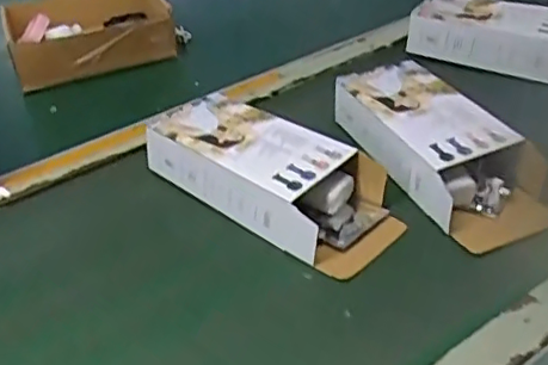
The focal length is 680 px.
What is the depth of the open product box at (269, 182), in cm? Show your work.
Endpoints: (171, 110), (393, 243)
Actual span ~ 24.6 cm
Span in the image = sqrt((393 - 171)**2 + (243 - 110)**2) = 259 px
Distance from the camera = focal length * actual span / span in the image = 680 * 24.6 / 259 = 64.6 cm
